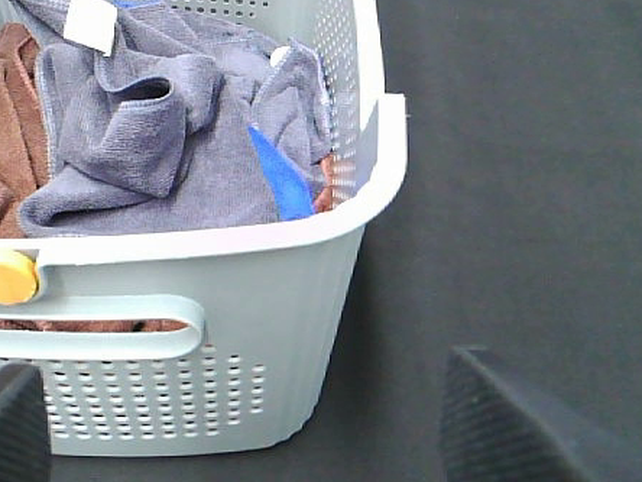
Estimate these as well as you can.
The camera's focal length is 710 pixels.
Question: Were the grey perforated basket located at (138, 395) exchanged with an item placed at the very middle of the picture, in which direction, left or right, would the item be carried? Format: JSON
Answer: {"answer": "left"}

Question: If the grey perforated basket located at (138, 395) gets towed away from the middle of the image, which side goes last, left or right? Format: JSON
Answer: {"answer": "right"}

